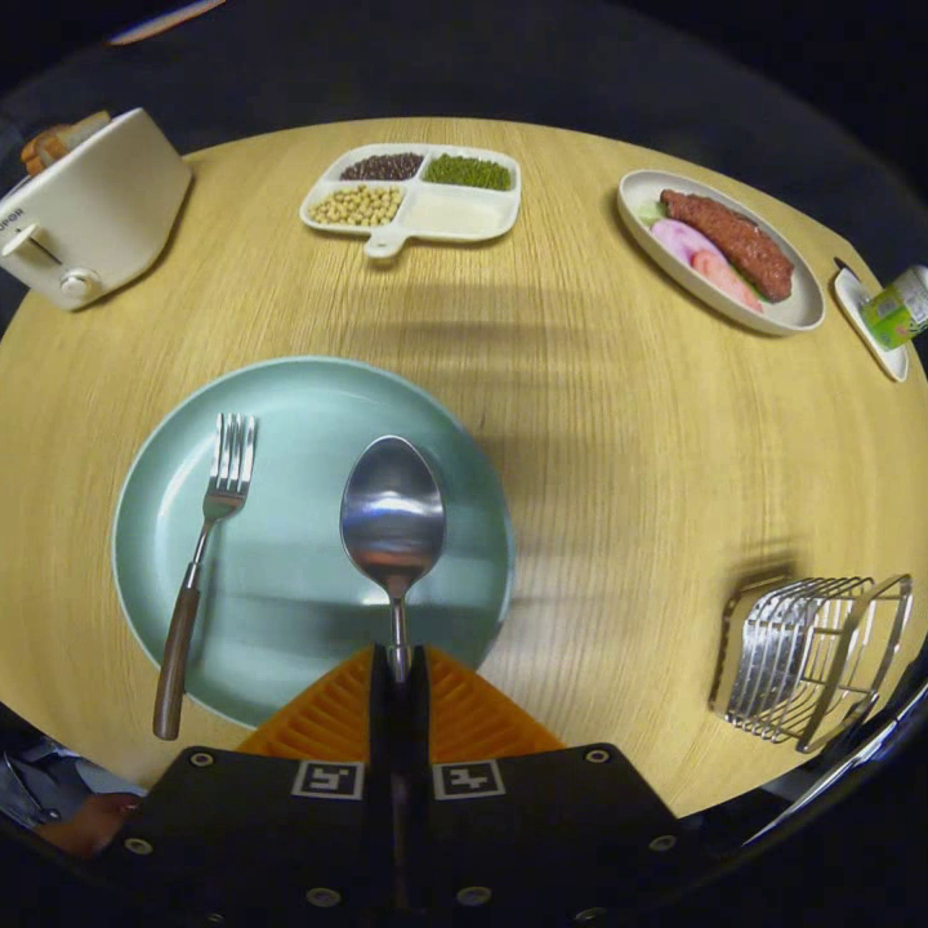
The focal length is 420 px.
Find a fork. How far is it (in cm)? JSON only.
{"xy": [239, 427], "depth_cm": 21.8}
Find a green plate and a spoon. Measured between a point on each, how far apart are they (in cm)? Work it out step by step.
Green plate: pixel (295, 610), depth ≈ 20.4 cm
Spoon: pixel (393, 520), depth ≈ 15.7 cm
Gap across the image ≈ 7.9 cm
Depth gap = 20.4 - 15.7 = 4.7 cm
Distance = sqrt(gap across the image^2 + depth gap^2) = sqrt(7.9^2 + 4.7^2) = 9.2 cm
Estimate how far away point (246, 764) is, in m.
0.06
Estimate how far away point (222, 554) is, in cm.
21.2
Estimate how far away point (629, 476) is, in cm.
20.7
